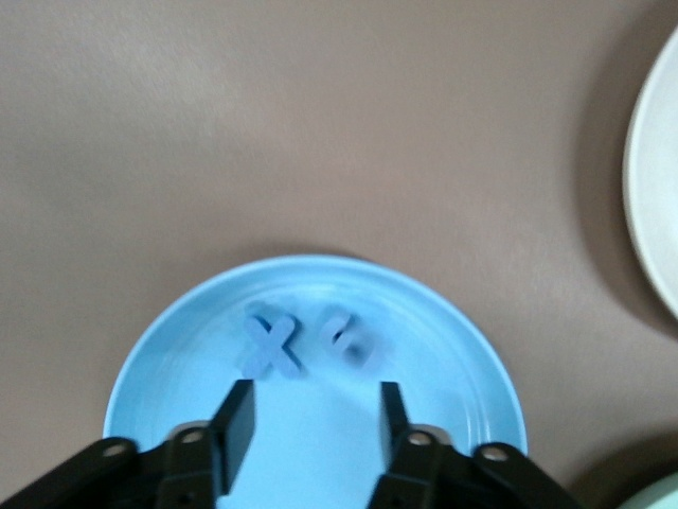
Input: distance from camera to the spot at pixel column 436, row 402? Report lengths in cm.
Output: The estimated depth of the spot at pixel column 436, row 402 from the camera is 20.1 cm.
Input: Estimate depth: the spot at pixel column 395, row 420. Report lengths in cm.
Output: The depth of the spot at pixel column 395, row 420 is 12.9 cm.
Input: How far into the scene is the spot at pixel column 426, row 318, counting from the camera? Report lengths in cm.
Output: The estimated depth of the spot at pixel column 426, row 318 from the camera is 18.8 cm.
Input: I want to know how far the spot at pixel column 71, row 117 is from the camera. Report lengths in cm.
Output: The spot at pixel column 71, row 117 sits 20.0 cm from the camera.
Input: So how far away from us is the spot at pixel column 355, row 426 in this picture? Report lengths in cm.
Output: The camera sees the spot at pixel column 355, row 426 at a depth of 20.6 cm.
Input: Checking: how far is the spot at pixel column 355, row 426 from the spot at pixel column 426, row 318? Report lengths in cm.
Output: The distance of the spot at pixel column 355, row 426 from the spot at pixel column 426, row 318 is about 6.8 cm.
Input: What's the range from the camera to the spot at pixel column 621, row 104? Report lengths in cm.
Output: From where the picture was taken, the spot at pixel column 621, row 104 is about 19.4 cm away.
